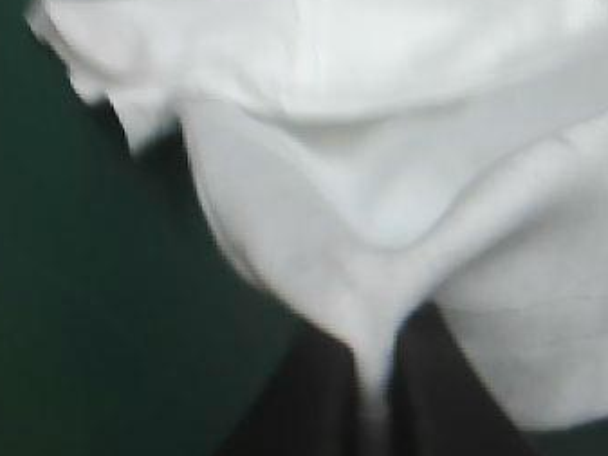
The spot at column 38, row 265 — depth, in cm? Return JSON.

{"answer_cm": 48}

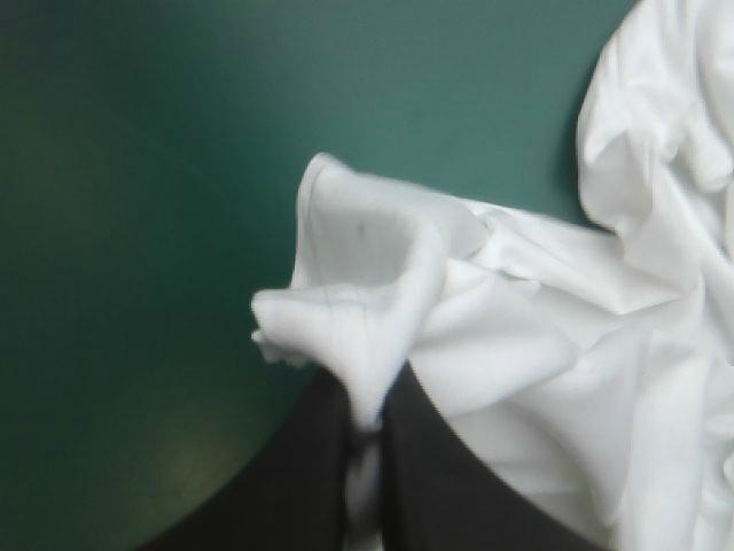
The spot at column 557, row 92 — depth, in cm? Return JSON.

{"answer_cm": 31}

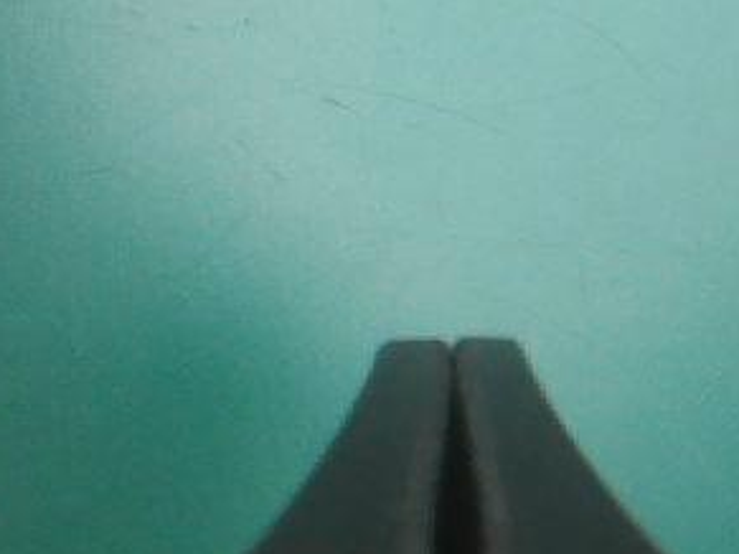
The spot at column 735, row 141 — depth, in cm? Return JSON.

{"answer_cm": 35}

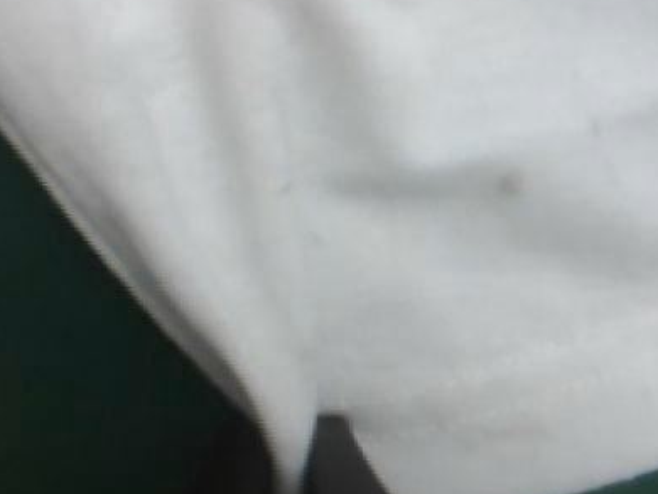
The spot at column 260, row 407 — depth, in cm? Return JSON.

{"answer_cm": 11}

